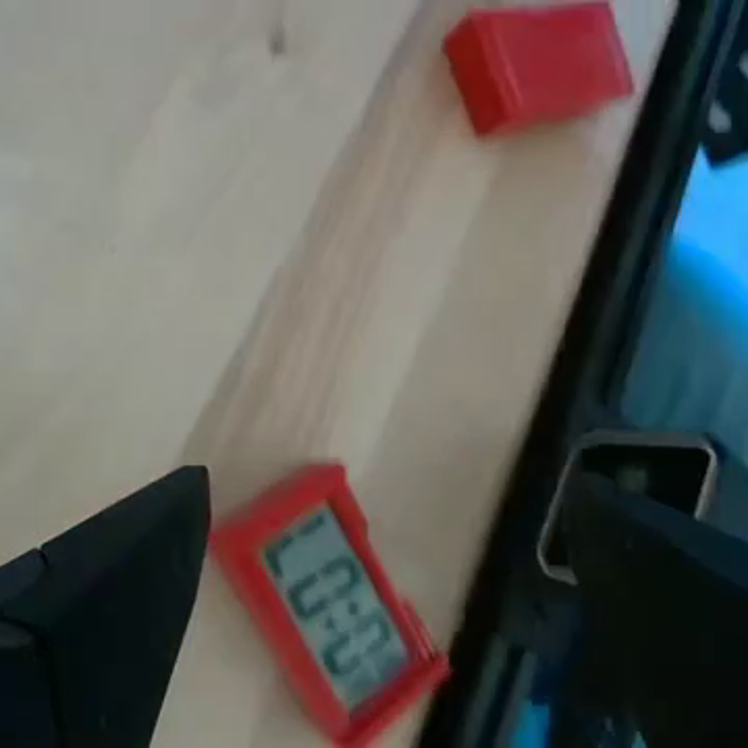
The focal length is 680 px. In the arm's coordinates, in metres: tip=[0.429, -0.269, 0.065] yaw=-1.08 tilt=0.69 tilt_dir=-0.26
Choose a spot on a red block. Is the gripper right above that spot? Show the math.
Red block: pixel (539, 65)
Going straight down, the gripper lands at: (235, 491)
Error right in the image: about 0.089 m
Error up in the image: about 0.129 m
Image right, in the arm's axes = (cos(yaw), sin(yaw)) = (cos(-1.08), sin(-1.08)) = (0.471, -0.882)
Image up, in the arm's axes = (-sin(yaw), cos(yaw)) = (0.882, 0.471)
Move = error right * image right + error up * image up = 0.089 * (0.471, -0.882) + 0.129 * (0.882, 0.471) = (0.156, -0.018) m
Target = tip + move = (0.429, -0.269) + (0.156, -0.018) = (0.585, -0.287) m
Distance to move = sqrt(0.156^2 + (-0.018)^2) = 0.157 m
Lined up (within 0.02 m)? 0.157 >= 0.02, so no
